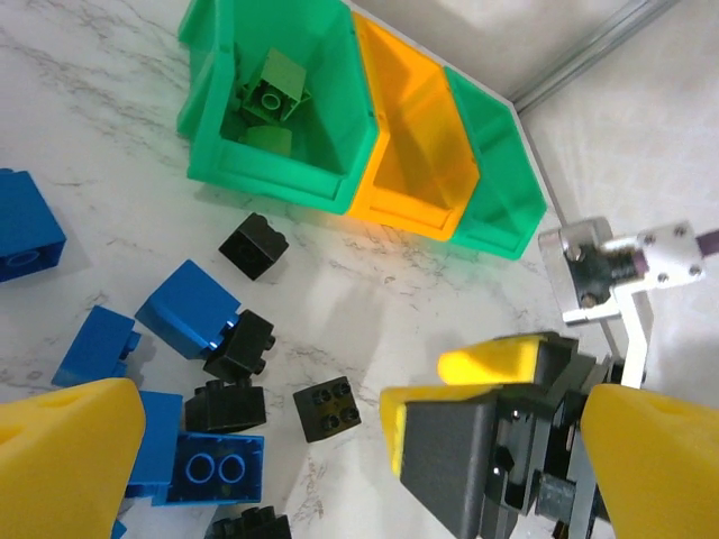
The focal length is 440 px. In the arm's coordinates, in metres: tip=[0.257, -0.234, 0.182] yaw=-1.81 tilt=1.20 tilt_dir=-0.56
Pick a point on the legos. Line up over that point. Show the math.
Legos: pixel (189, 309)
Going straight down, the gripper lands at: (156, 470)
Gap right in the picture: about -0.003 m
Gap up in the picture: about 0.076 m
Picture right, in the arm's axes = (cos(yaw), sin(yaw)) = (cos(-1.81), sin(-1.81)) = (-0.237, -0.972)
Picture up, in the arm's axes = (-sin(yaw), cos(yaw)) = (0.972, -0.237)
Move = gap right * picture right + gap up * picture up = -0.003 * (-0.237, -0.972) + 0.076 * (0.972, -0.237) = (0.075, -0.015) m
Target = tip + move = (0.257, -0.234) + (0.075, -0.015) = (0.332, -0.249) m
Distance to move = sqrt(0.075^2 + (-0.015)^2) = 0.076 m
Already lined up (within 0.02 m)? 0.076 >= 0.02, so no
